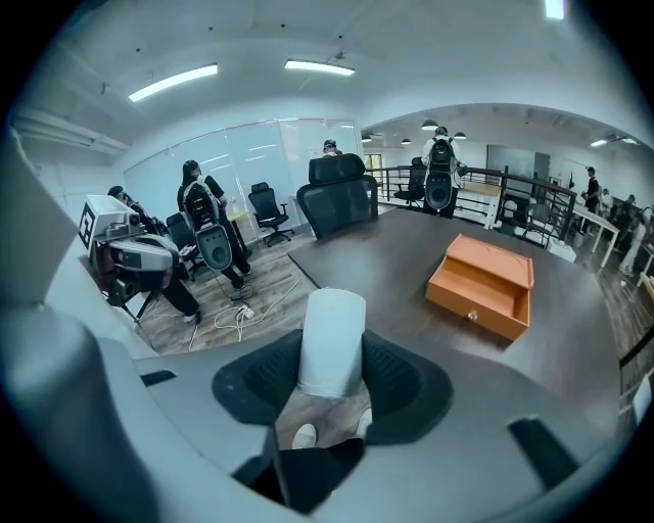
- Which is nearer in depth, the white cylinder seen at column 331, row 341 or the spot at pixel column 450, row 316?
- The white cylinder seen at column 331, row 341, by the look of it.
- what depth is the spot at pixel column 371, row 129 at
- About 12.1 feet.
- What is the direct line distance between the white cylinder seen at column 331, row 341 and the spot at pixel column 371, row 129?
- They're about 17.7 feet apart.
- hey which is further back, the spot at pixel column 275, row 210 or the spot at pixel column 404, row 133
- It's the spot at pixel column 404, row 133.
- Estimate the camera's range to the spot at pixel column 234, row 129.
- I'd estimate 7.4 feet.
